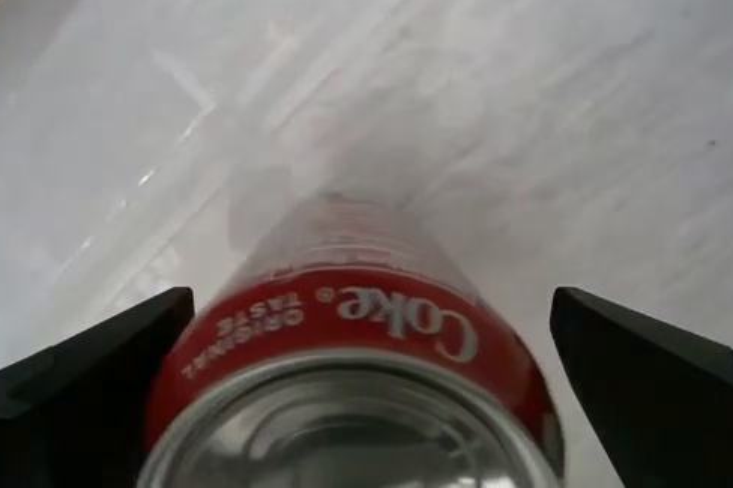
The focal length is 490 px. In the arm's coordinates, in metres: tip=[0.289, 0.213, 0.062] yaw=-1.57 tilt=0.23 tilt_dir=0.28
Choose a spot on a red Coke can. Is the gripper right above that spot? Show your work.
Red Coke can: at (349, 322)
Going straight down, the gripper lands at: (367, 307)
Offset right in the image ~ -0.004 m
Offset up in the image ~ 0.012 m, ignoring height (the point only appears below the landing spot because of the viewpoint)
Image right, in the arm's axes = (cos(yaw), sin(yaw)) = (cos(-1.57), sin(-1.57)) = (0.001, -1.000)
Image up, in the arm's axes = (-sin(yaw), cos(yaw)) = (1.000, 0.001)
Move = offset right * image right + offset up * image up = -0.004 * (0.001, -1.000) + 0.012 * (1.000, 0.001) = (0.012, 0.004) m
Goal = tip + move = (0.289, 0.213) + (0.012, 0.004) = (0.301, 0.217) m
Distance to move = sqrt(0.012**2 + 0.004**2) = 0.013 m
Lined up (within 0.02 m)? 0.013 < 0.02, so yes
